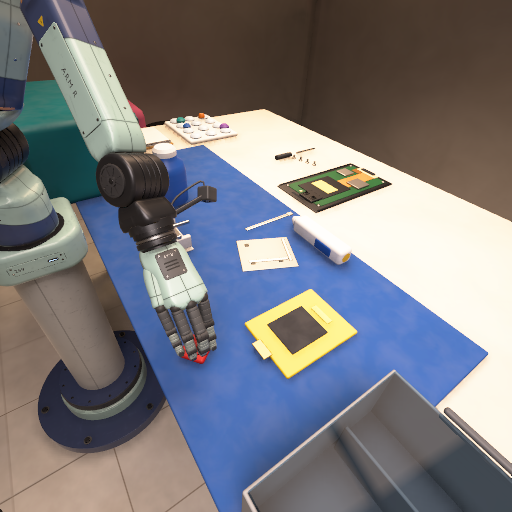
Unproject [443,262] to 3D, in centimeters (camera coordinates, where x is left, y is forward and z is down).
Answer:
(-49.0, 81.3, 1.7)

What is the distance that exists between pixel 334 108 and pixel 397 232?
2750 millimetres

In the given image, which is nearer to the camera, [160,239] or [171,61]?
[160,239]

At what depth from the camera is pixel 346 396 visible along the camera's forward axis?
20.54 inches

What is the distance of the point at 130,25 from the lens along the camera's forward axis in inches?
89.10

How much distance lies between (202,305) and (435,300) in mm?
551

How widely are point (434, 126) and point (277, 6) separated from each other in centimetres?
174.3

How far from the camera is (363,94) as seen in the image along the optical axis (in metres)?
2.885

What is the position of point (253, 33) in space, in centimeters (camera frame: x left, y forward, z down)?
(2.2, 279.3, -199.7)

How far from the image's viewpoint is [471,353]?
1.956ft

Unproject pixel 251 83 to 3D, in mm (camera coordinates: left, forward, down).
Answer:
(44, 3050, -1691)

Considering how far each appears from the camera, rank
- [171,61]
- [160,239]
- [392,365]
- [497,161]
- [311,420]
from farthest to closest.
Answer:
[171,61], [497,161], [392,365], [311,420], [160,239]

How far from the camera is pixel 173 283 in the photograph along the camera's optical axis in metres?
0.432

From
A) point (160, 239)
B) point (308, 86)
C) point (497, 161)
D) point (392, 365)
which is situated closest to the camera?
point (160, 239)

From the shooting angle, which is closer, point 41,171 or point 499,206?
point 41,171

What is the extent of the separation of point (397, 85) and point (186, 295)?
2920mm

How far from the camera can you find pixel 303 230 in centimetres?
82.8

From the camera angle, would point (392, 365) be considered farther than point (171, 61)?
No

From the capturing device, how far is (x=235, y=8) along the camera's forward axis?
8.515 ft

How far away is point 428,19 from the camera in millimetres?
2257

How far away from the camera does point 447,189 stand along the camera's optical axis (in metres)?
2.552

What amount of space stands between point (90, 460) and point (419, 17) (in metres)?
3.274

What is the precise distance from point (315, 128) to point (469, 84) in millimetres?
1585
